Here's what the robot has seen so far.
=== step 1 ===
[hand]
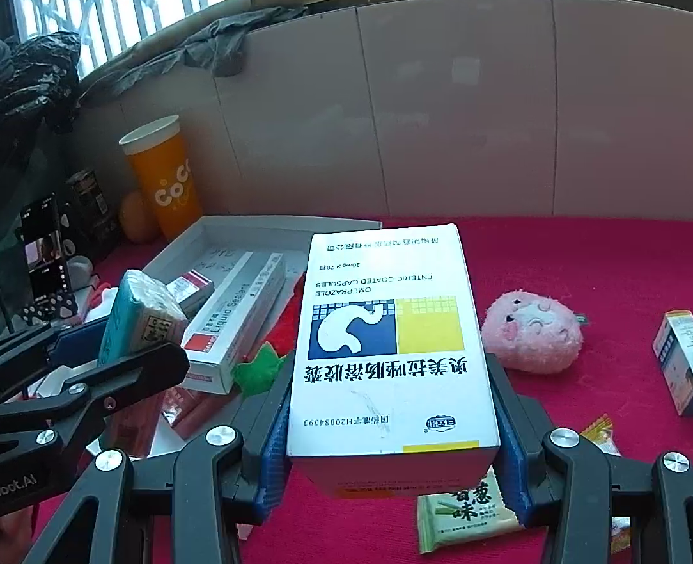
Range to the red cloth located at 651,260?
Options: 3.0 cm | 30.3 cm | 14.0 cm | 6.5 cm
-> 30.3 cm
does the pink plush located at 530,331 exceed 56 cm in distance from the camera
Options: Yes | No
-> No
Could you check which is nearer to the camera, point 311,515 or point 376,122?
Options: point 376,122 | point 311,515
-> point 311,515
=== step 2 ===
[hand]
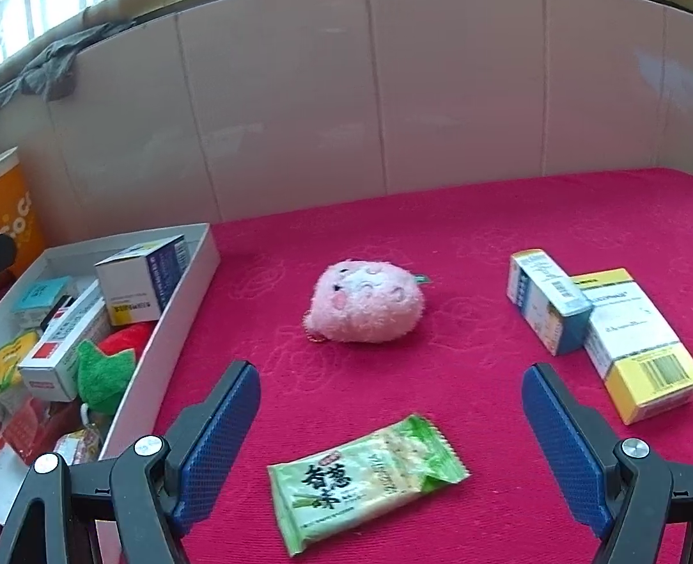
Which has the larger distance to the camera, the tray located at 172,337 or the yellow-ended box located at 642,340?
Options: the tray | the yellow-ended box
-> the tray
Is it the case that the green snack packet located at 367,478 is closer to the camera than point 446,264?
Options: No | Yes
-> Yes
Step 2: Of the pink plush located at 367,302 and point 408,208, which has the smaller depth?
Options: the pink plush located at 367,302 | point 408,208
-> the pink plush located at 367,302
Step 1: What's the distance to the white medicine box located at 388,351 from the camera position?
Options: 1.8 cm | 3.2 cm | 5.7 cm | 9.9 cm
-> 9.9 cm
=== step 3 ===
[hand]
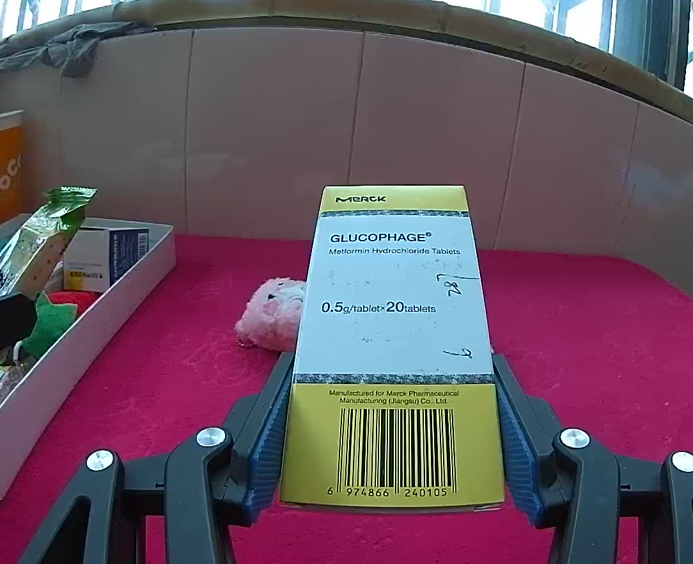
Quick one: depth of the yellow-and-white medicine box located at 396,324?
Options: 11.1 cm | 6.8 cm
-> 11.1 cm
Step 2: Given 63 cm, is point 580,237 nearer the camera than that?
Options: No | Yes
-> Yes
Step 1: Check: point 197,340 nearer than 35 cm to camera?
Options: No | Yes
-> Yes
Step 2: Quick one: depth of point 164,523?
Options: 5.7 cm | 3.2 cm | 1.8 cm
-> 5.7 cm
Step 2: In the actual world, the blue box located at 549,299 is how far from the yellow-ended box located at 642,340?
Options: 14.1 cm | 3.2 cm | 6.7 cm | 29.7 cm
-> 6.7 cm
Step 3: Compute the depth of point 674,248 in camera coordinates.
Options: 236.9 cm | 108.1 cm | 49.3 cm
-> 49.3 cm
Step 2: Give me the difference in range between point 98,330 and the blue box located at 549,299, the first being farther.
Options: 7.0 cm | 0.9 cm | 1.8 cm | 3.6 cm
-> 3.6 cm
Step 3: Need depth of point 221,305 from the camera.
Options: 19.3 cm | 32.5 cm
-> 32.5 cm
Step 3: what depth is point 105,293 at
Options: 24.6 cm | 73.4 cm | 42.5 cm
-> 24.6 cm
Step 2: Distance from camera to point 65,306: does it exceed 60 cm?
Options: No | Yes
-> No
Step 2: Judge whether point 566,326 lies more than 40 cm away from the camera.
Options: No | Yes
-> No
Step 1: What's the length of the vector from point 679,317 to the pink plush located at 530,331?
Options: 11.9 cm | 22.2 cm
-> 11.9 cm
